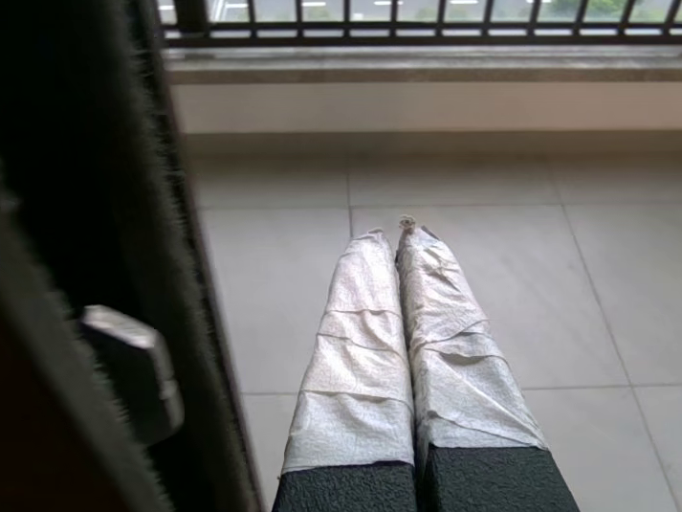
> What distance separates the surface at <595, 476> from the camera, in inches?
46.9 in
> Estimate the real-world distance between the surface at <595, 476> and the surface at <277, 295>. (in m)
0.789 m
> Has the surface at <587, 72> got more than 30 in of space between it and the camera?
yes
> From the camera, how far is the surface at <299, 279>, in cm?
152.4 cm
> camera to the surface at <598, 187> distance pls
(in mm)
1763 mm
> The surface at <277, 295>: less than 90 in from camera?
yes
